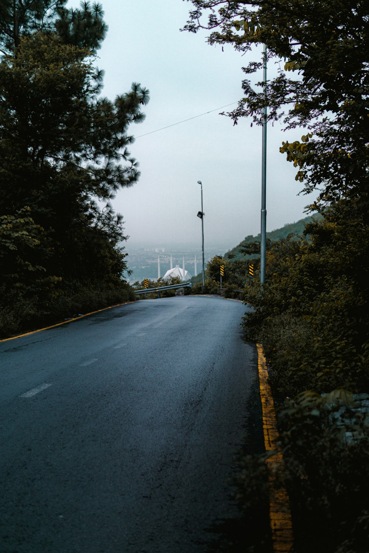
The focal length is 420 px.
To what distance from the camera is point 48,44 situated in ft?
55.5

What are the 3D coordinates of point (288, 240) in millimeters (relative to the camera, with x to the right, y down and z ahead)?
(10166, -3473, 41406)

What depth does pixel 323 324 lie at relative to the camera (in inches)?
297

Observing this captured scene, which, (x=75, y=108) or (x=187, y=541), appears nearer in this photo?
(x=187, y=541)

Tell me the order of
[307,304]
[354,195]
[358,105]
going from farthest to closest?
[307,304] → [354,195] → [358,105]

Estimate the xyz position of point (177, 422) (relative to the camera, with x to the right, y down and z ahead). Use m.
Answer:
(-0.08, 1.76, 5.13)

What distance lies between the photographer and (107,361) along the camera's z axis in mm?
8102

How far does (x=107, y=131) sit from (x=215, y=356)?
12.1m

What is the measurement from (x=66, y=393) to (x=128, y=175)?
1348 cm

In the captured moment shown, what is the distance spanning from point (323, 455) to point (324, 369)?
7.50 ft

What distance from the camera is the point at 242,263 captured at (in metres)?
57.6

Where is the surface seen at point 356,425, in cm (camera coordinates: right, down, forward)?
(130, 113, 322)

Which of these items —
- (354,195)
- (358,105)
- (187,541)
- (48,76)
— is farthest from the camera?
(48,76)

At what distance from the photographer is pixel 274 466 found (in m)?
3.10

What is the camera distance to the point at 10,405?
219 inches

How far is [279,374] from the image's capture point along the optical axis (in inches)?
249

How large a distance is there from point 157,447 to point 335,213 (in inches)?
204

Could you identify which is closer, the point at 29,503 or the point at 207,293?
the point at 29,503

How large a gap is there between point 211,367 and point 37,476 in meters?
4.49

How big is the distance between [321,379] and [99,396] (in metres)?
3.02

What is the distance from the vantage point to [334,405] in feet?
13.7

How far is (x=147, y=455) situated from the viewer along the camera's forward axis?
424cm

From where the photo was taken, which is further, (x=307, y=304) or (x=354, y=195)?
(x=307, y=304)
